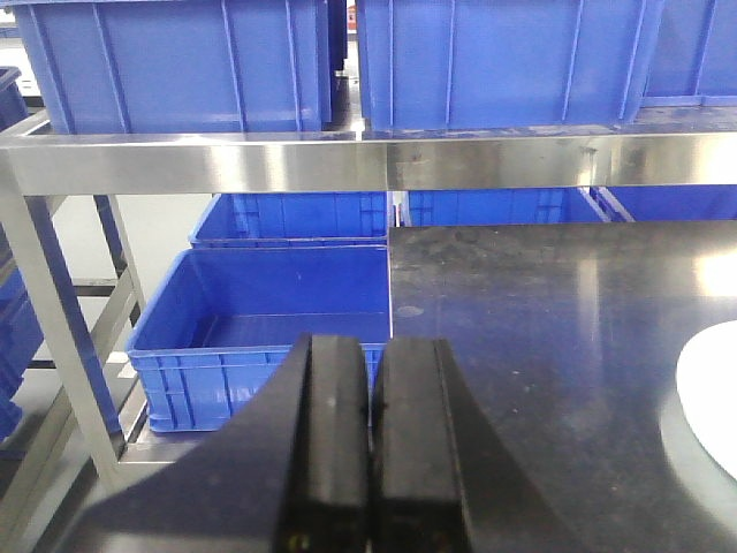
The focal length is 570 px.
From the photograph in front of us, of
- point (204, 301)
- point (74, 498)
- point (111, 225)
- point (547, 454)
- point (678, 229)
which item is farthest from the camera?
point (111, 225)

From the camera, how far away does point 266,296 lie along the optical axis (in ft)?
3.994

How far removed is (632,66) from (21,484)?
1.300m

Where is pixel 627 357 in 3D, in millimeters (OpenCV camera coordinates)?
(213, 82, 445)

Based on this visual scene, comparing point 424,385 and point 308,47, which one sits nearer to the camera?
point 424,385

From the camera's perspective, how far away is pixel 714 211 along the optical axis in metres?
1.048

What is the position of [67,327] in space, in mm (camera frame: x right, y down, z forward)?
(-378, 100, 753)

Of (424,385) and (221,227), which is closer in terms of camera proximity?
(424,385)

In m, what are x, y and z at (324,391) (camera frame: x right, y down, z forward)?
(-0.005, 0.024, 0.098)

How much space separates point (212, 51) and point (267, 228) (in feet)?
3.044

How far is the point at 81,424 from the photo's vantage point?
33.40 inches

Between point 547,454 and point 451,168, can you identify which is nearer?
point 547,454

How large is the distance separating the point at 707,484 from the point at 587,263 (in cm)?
26.1

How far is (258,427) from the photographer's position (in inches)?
3.19

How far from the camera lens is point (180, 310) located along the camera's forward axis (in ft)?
3.602

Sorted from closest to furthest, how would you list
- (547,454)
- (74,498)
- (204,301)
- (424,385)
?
1. (424,385)
2. (547,454)
3. (204,301)
4. (74,498)

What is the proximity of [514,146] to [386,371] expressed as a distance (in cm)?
54.8

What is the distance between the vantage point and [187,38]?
61.6cm

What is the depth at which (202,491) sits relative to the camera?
0.213ft

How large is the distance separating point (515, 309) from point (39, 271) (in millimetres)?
568

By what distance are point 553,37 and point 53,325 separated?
2.318 ft

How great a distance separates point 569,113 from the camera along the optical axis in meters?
0.658

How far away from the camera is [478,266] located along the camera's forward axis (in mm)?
572
